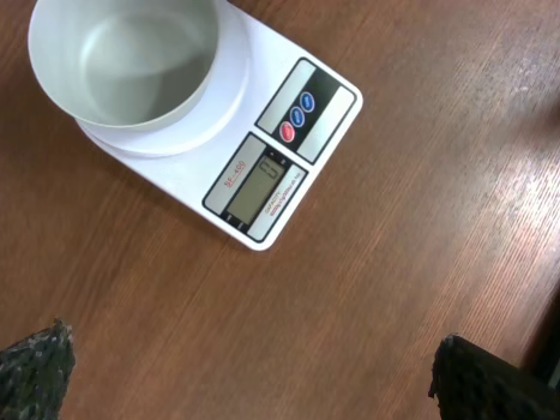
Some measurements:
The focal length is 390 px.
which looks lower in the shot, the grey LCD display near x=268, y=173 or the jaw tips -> the jaw tips
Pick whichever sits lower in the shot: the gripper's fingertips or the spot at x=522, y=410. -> the spot at x=522, y=410
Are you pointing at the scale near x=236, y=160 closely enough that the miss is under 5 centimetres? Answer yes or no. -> yes
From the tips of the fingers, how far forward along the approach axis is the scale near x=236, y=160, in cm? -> about 21.4 centimetres
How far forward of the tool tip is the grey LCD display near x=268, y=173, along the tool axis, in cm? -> about 21.2 centimetres
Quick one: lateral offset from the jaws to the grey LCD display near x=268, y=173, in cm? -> 0.7 centimetres to the right
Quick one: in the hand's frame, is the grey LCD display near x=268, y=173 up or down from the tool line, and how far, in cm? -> 3.0 centimetres down
